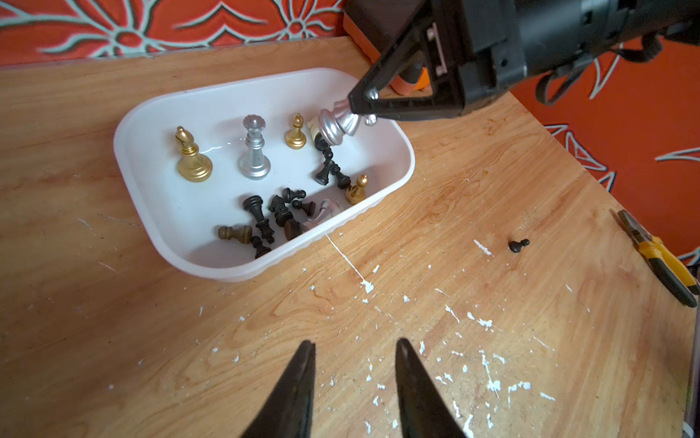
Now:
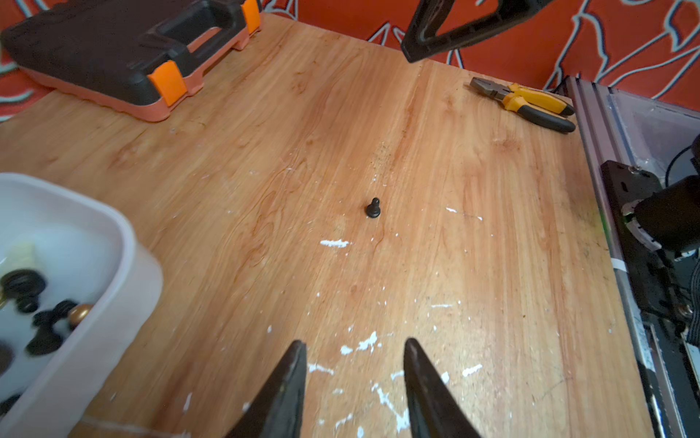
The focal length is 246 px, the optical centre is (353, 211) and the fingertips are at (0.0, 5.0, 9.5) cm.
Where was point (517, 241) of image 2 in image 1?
[611, 346]
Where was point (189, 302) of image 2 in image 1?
[389, 214]
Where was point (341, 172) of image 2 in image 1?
[500, 206]
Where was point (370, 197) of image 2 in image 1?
[515, 237]
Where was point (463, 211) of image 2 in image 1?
[577, 296]
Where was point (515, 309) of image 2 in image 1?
[592, 388]
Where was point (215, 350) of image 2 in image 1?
[397, 253]
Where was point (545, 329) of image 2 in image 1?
[610, 418]
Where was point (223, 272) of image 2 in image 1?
[412, 213]
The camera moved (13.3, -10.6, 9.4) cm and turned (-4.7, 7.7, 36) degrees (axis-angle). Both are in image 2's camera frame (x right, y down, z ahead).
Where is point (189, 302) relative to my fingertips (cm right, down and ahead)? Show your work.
In image 1: (389, 214)
Lens distortion: small
Corrected for the turn = (389, 214) rotated by (4.7, -7.7, -36) degrees = (347, 184)
Shift in x = 347 − 189 = 158 px
Pixels from centre = 347 − 353 = -6 px
Depth = (focal length × move right − pixels from centre × move ahead) ÷ shift = (246 × 13.3 − (-6) × 9.4) ÷ 158 = (3271.8 − (-56.4)) ÷ 158 = 3328.2 ÷ 158 = 21.1 cm
Right of the camera ≈ -14.2 cm
Down from the camera ≈ 7.3 cm
From the fingertips = (right, down, depth) − fingertips = (-14.2, 7.3, 21.1) − (0.0, 5.0, 9.5) = (-14.2, 2.3, 11.6) cm
Would the fingertips close on that exact spot? no
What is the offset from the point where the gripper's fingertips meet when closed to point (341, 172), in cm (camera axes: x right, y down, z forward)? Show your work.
In image 1: (500, 206)
Lens distortion: small
Corrected for the turn = (500, 206) rotated by (4.7, -7.7, -36) degrees = (427, 116)
Shift in x = 427 − 341 = 86 px
Pixels from centre = 427 − 353 = 74 px
Depth = (focal length × move right − pixels from centre × move ahead) ÷ shift = (246 × 13.3 − 74 × 9.4) ÷ 86 = (3271.8 − 695.6) ÷ 86 = 2576.2 ÷ 86 = 30.0 cm
Right of the camera ≈ -1.5 cm
Down from the camera ≈ -4.5 cm
From the fingertips = (right, down, depth) − fingertips = (-1.5, -4.5, 30.0) − (0.0, 5.0, 9.5) = (-1.5, -9.5, 20.5) cm
Would the fingertips close on that exact spot? no
